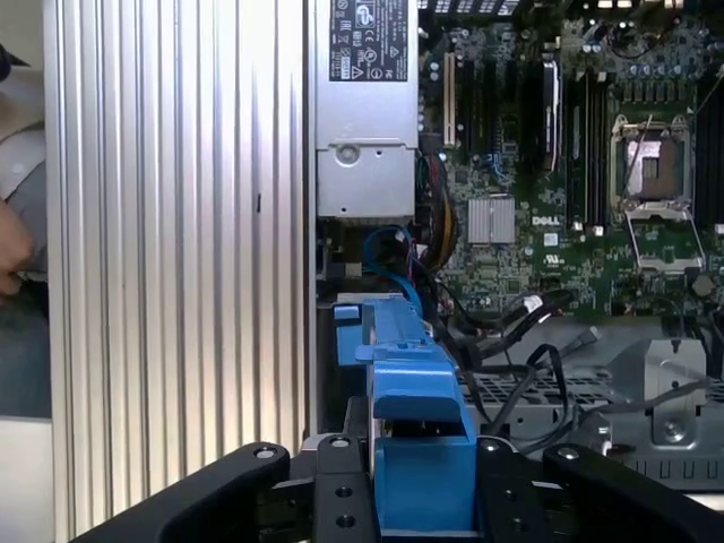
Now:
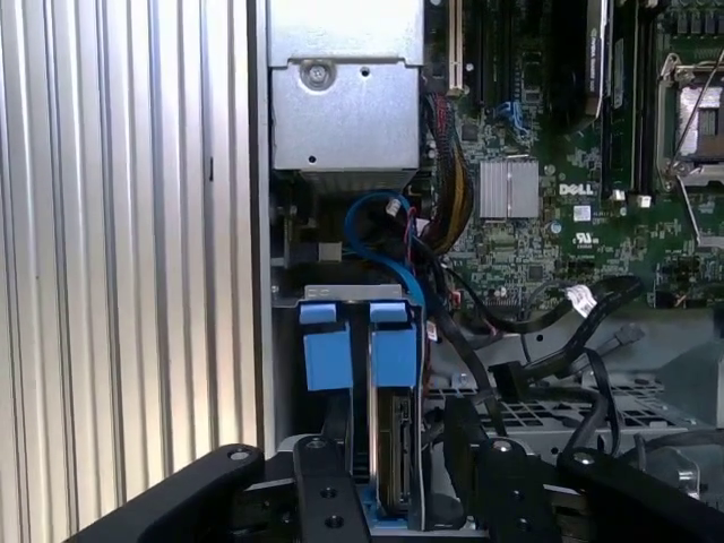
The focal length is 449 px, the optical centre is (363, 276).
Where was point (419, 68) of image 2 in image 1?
[415, 149]
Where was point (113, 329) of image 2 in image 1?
[180, 328]
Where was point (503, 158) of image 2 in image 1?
[487, 196]
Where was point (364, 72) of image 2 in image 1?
[379, 152]
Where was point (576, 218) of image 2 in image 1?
[546, 244]
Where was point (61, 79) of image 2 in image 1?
[146, 134]
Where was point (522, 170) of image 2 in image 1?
[501, 205]
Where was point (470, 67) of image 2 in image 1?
[460, 127]
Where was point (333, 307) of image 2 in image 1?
[356, 308]
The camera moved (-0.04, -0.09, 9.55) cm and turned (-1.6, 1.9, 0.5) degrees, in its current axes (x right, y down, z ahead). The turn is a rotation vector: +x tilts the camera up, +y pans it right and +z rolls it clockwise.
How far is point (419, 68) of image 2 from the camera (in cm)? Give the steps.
Same point in image 1: (415, 149)
Lens distortion: small
With the camera's turn undone = (415, 149) rotated by (1.6, -1.9, -0.5) degrees = (399, 135)
Disparity in y = 135 - 68 = 67 px
Pixels from centre = 135 - 276 = -141 px
Depth = (focal length * move down - pixels from centre * move ahead) / disparity = (449 * (-0.09) - (-141) * 9.55) / 67 = (-40.41 - (-1346.55)) / 67 = 1306.14 / 67 = 19.5 cm
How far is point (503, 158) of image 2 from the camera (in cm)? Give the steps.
Same point in image 1: (487, 196)
Lens distortion: small
With the camera's turn undone = (487, 196) rotated by (1.6, -1.9, -0.5) degrees = (471, 183)
Disparity in x = 471 - 503 = -32 px
Pixels from centre = 471 - 363 = 108 px
Depth = (focal length * move right - pixels from centre * move ahead) / disparity = (449 * (-0.04) - 108 * 9.55) / (-32) = (-17.96 - 1031.4) / (-32) = -1049.36 / (-32) = 32.8 cm
